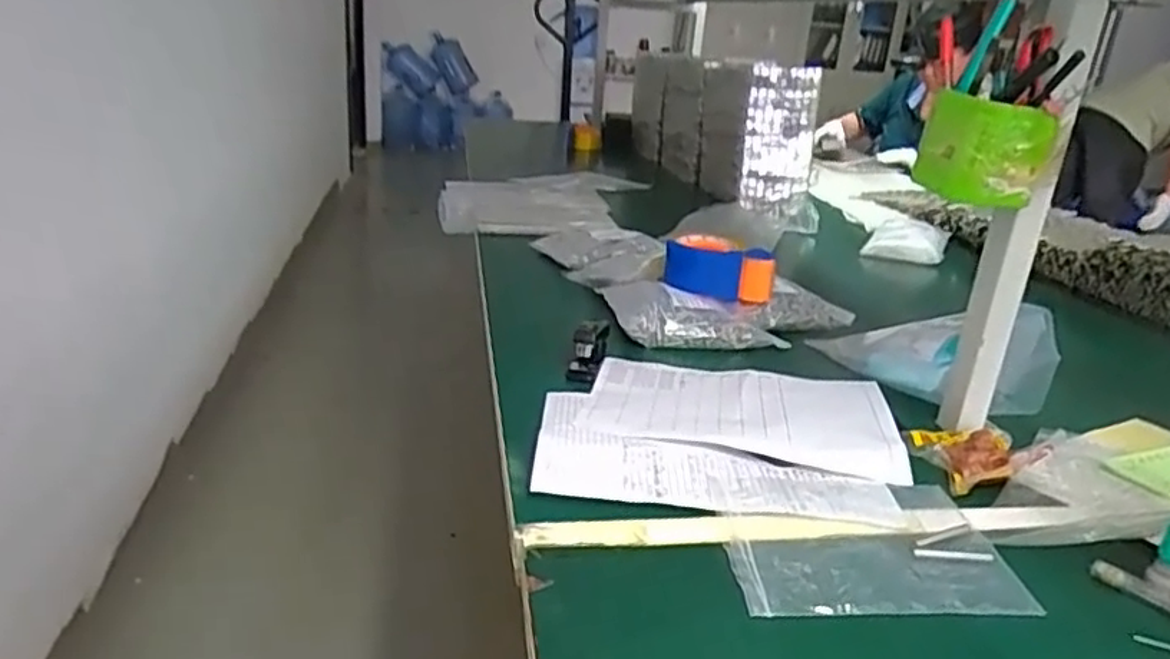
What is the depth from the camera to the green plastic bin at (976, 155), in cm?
65.6
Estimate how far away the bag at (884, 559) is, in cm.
58.8
